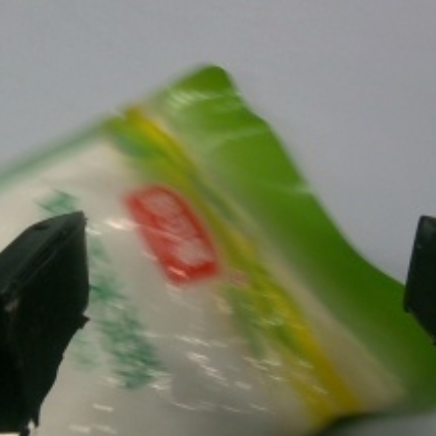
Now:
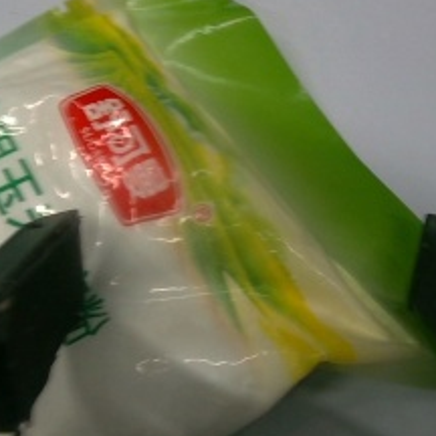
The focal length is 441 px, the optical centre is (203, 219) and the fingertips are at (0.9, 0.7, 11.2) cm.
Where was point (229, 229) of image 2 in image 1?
[257, 292]
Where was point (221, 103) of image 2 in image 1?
[244, 195]
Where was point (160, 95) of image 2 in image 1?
[200, 190]
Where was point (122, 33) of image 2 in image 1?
[166, 137]
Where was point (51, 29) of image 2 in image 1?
[110, 133]
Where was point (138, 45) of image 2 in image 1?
[180, 147]
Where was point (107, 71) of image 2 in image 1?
[159, 172]
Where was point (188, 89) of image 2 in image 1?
[220, 184]
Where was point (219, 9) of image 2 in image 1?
[242, 120]
